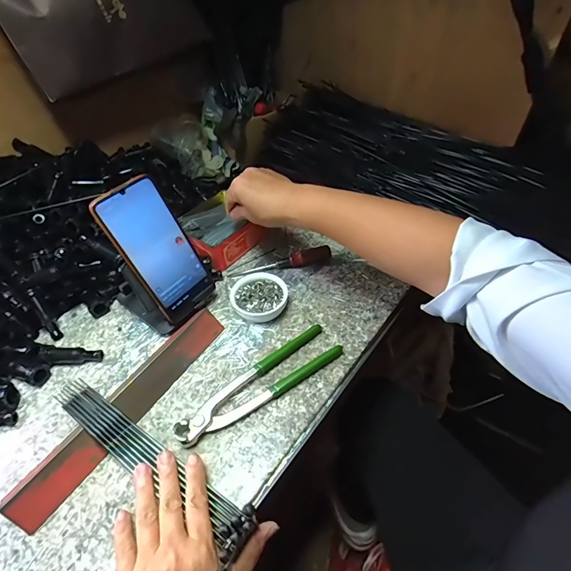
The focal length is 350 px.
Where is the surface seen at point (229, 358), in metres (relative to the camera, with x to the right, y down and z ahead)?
(-0.067, 0.088, 0.425)

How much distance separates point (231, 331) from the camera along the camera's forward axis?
45.3cm

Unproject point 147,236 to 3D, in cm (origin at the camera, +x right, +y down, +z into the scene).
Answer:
(-16.1, -5.6, 41.0)

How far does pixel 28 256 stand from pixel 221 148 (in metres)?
0.447

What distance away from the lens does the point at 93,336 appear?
0.458 meters

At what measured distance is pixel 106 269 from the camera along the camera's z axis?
48.7 centimetres

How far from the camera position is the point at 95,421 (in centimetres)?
35.1

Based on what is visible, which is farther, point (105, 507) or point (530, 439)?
point (530, 439)

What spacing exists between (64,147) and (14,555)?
59.2 centimetres

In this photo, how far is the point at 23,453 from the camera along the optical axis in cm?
36.0

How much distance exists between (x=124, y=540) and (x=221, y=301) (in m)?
0.277

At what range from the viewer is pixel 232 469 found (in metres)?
0.339

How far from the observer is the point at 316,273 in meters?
0.521

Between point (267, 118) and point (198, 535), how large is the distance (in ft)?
2.282

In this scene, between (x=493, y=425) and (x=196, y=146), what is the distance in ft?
3.813

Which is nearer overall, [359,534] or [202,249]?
[202,249]

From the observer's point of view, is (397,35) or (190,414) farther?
(397,35)

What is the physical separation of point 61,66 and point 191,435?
0.534m

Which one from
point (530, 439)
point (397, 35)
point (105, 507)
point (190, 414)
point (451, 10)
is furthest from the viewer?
point (530, 439)

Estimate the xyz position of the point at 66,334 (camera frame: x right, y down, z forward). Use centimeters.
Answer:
(-28.7, 6.5, 46.3)

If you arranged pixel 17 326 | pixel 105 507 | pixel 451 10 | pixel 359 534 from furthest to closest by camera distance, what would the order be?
pixel 359 534
pixel 451 10
pixel 17 326
pixel 105 507

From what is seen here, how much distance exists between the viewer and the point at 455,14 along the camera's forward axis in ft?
1.776

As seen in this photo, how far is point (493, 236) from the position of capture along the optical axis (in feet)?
1.072
